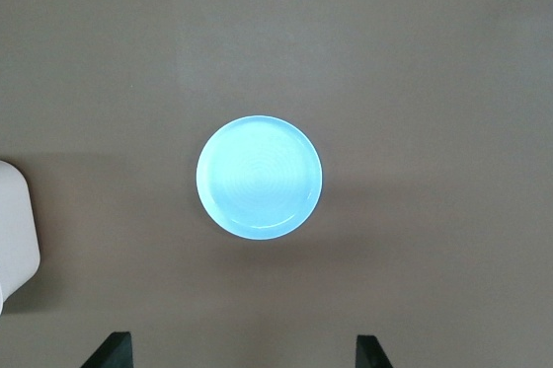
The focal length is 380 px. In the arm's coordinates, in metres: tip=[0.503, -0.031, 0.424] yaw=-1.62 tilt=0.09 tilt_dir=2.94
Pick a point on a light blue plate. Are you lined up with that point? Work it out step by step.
Light blue plate: at (259, 177)
Spot straight below the gripper: (266, 187)
Gap right in the image ≈ -0.011 m
Gap up in the image ≈ 0.015 m
Image right, in the arm's axes = (cos(yaw), sin(yaw)) = (cos(-1.62), sin(-1.62)) = (-0.049, -0.999)
Image up, in the arm's axes = (-sin(yaw), cos(yaw)) = (0.999, -0.049)
Move = gap right × image right + gap up × image up = -0.011 × (-0.049, -0.999) + 0.015 × (0.999, -0.049) = (0.016, 0.010) m
New position = tip + move = (0.503, -0.031) + (0.016, 0.010) = (0.519, -0.021) m
Distance to move = √(0.016² + 0.010²) = 0.019 m
Lined up (within 0.02 m)? 0.019 < 0.02, so yes
